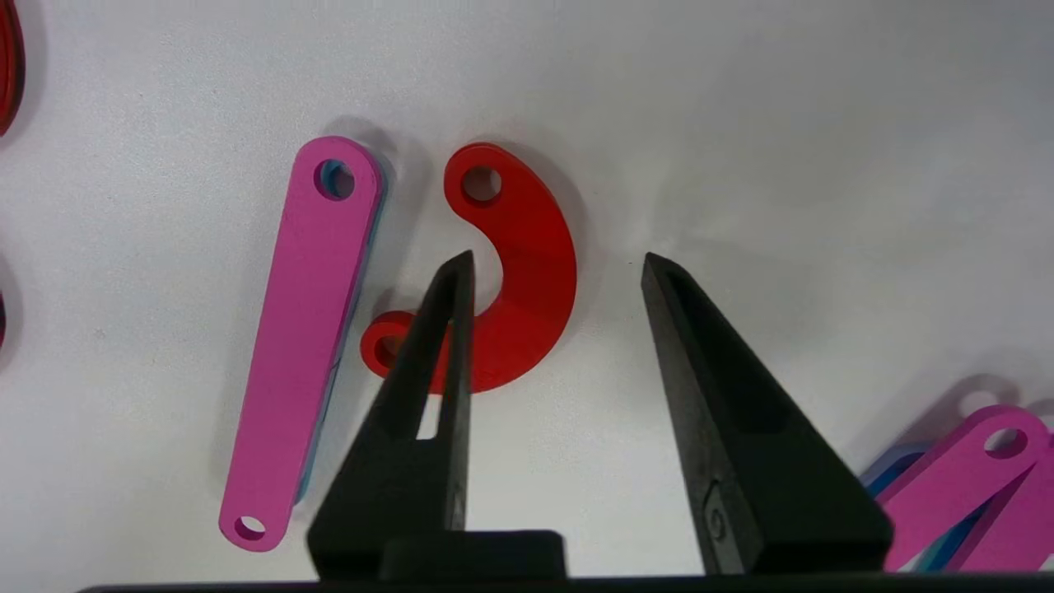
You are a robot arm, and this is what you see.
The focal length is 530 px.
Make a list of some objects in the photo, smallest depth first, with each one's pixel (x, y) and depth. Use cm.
pink plastic strip: [321, 246]; 12.7 cm
red curved plastic piece: [529, 234]; 12.8 cm
pink plastic strip: [953, 478]; 13.8 cm
pink plastic strip: [1015, 532]; 14.3 cm

